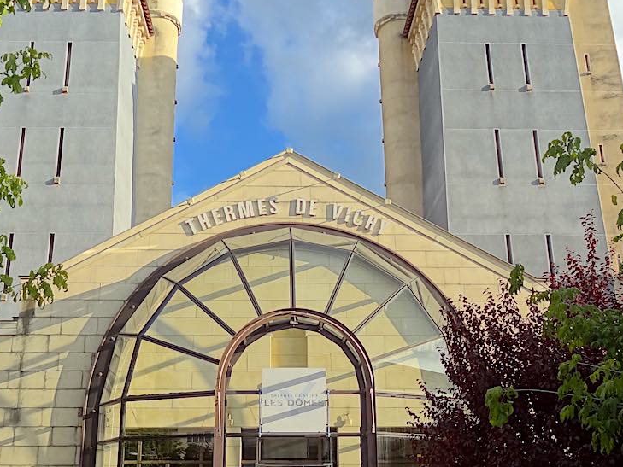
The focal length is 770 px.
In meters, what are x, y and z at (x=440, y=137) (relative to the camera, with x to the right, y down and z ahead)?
(4.96, -3.66, 30.01)

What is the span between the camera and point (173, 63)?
120ft

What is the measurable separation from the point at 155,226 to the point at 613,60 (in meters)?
22.1

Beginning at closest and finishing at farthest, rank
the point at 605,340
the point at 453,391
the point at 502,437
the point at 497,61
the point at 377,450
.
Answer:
the point at 605,340 < the point at 502,437 < the point at 453,391 < the point at 377,450 < the point at 497,61

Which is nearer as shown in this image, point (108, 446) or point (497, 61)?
point (108, 446)

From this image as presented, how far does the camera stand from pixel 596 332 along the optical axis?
21.7 ft

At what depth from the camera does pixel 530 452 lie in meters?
8.27

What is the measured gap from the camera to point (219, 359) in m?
15.9

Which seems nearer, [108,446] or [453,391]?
[453,391]

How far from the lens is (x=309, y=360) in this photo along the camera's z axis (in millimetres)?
17943

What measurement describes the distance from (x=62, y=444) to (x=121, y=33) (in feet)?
59.6

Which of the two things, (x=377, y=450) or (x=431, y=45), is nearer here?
(x=377, y=450)

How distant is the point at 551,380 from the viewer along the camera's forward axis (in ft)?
29.3

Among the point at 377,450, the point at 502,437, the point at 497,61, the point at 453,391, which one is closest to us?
the point at 502,437

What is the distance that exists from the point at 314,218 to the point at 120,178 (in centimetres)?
1251

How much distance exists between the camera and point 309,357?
1796 centimetres

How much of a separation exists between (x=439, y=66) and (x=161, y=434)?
1971 centimetres

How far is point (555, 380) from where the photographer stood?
352 inches

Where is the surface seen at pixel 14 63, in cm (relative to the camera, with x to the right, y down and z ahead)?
(-281, -160, 727)

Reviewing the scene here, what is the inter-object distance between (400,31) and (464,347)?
28.4 m

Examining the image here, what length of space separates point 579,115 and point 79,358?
21.4 meters

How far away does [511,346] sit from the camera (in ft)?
31.9

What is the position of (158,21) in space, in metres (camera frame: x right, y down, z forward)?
(-7.26, -10.01, 36.80)
